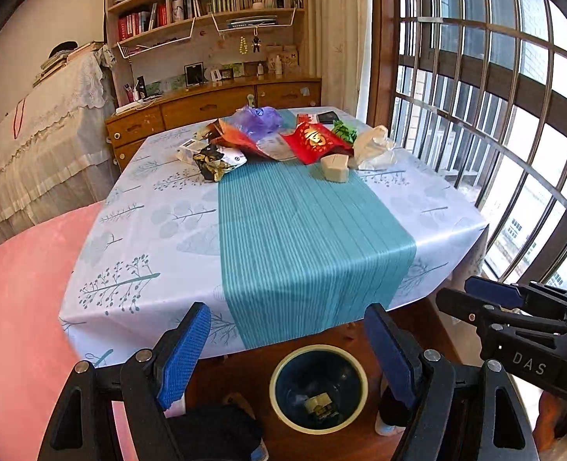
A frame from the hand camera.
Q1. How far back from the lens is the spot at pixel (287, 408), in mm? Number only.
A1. 606

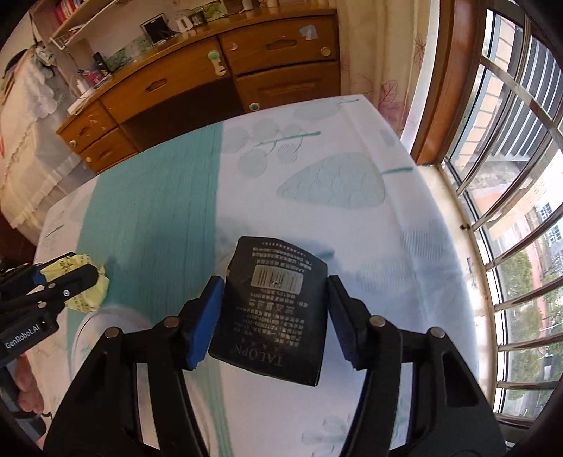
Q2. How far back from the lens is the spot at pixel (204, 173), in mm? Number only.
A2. 202

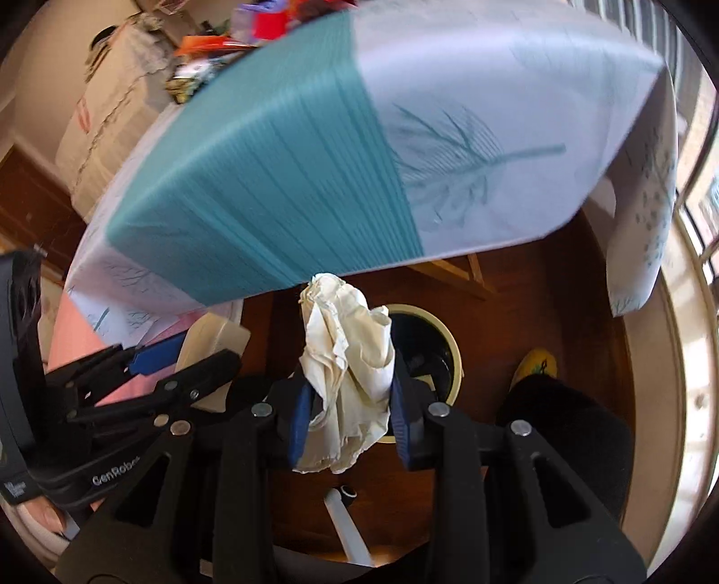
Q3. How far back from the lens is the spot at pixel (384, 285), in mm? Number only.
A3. 790

